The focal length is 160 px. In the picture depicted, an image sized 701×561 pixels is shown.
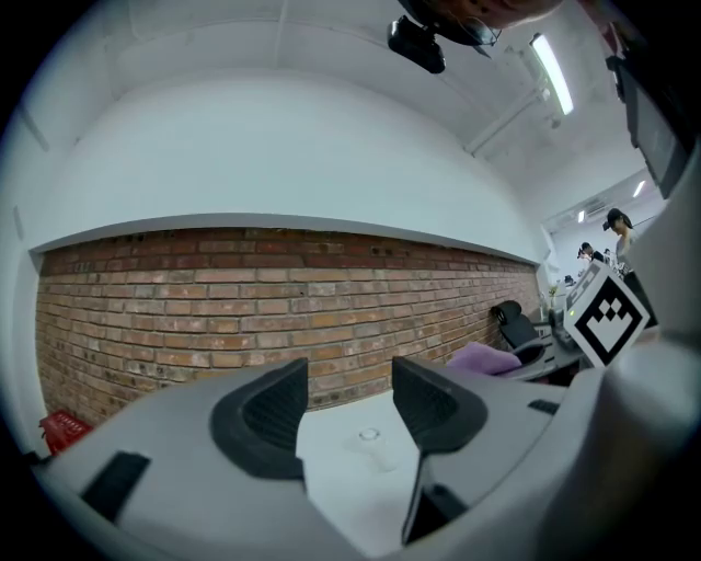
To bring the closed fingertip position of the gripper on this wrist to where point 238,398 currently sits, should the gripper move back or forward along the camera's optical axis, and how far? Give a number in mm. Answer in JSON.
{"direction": "back", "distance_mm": 65}

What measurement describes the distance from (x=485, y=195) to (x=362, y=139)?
135.3 cm

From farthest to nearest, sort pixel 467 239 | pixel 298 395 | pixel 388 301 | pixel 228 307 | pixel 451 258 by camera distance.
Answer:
1. pixel 451 258
2. pixel 467 239
3. pixel 388 301
4. pixel 228 307
5. pixel 298 395

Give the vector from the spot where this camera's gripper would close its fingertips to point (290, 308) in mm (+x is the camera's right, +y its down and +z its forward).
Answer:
(-227, 55, 449)

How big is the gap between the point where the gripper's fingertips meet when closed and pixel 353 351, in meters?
0.539

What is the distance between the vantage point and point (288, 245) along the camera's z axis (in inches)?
24.05

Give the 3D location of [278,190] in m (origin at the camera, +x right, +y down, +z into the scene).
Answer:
(-0.255, -0.307, 0.501)

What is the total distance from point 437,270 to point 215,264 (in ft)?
3.474

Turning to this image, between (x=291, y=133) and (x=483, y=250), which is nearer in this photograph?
(x=291, y=133)

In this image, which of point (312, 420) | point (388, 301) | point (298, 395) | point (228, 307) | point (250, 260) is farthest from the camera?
point (388, 301)

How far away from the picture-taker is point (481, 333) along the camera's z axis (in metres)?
0.902

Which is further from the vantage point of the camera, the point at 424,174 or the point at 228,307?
the point at 424,174

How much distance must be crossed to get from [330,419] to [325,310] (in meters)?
0.379

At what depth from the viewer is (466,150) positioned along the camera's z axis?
145.8cm

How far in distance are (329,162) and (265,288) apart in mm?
577

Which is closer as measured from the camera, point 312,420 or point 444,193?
point 312,420

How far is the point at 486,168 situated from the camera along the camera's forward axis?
5.424ft

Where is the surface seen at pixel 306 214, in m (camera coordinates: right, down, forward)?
(-0.154, -0.215, 0.517)

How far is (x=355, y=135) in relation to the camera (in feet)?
2.408

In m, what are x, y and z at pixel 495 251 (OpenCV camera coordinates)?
(1.141, -0.213, 1.049)

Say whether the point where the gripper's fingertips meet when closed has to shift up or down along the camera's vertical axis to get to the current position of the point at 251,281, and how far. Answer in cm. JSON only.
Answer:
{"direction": "up", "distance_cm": 4.3}

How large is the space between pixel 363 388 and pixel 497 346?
1.139m

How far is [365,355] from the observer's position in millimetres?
611

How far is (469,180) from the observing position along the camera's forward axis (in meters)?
1.170

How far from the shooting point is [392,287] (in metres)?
0.735

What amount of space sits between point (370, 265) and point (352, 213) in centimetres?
24.5

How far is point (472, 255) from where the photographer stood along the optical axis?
3.495 feet
